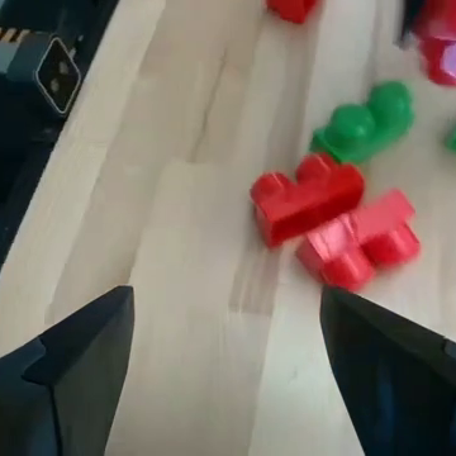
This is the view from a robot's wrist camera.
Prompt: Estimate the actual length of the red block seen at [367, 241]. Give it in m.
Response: Best guess, 0.062m.

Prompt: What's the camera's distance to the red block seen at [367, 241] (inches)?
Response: It's roughly 9.1in from the lens.

